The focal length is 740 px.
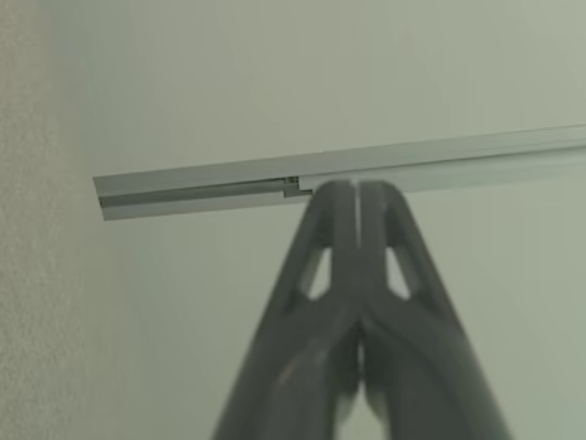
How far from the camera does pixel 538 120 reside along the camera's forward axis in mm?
585

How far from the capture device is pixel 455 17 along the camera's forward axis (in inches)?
21.45

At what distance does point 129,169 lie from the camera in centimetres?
58.7

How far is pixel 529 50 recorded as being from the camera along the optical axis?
0.557 meters

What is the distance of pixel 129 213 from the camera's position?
59.4 cm

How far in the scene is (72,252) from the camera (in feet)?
1.373

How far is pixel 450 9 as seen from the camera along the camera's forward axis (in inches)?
21.33

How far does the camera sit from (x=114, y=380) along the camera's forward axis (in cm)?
47.6

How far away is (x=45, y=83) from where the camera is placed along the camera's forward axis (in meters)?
0.394
